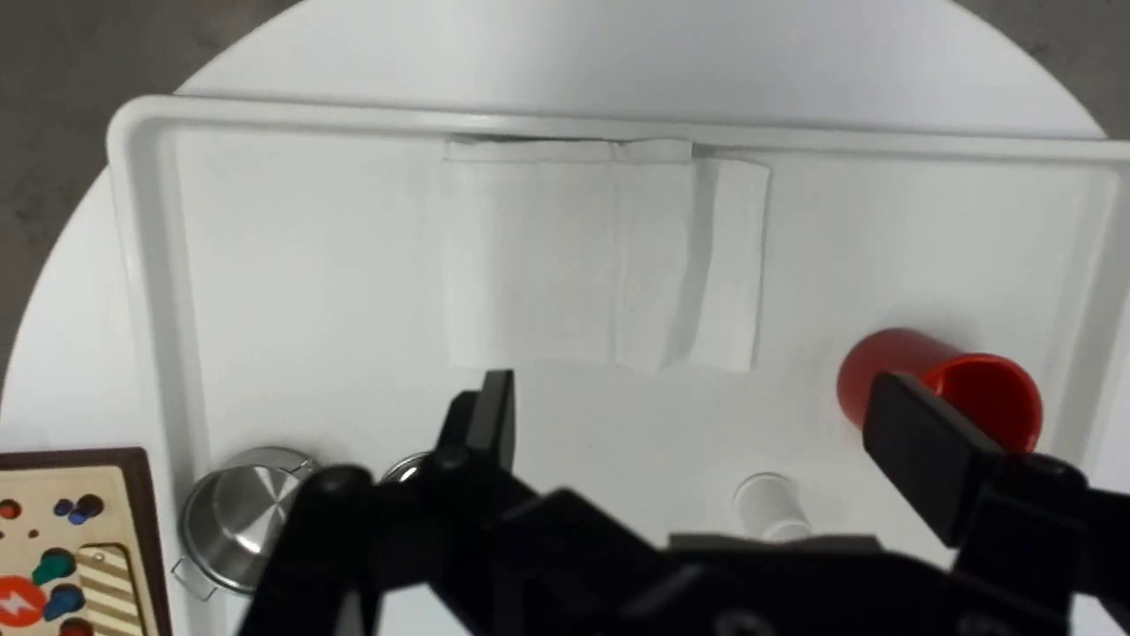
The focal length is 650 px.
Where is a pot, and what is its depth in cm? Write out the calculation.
Pixel: (237, 525)
Edge pixels: (204, 576), (270, 447)
Size in pixels = √((270 - 204)² + (576 - 447)²) = 145 px
Real size ≈ 9.7 cm
Depth = focal length · real size / size in pixels = 650 · 9.7 / 145 = 43.5 cm
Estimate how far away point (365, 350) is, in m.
0.434
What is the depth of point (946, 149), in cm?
40.2
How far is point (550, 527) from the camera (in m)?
0.091
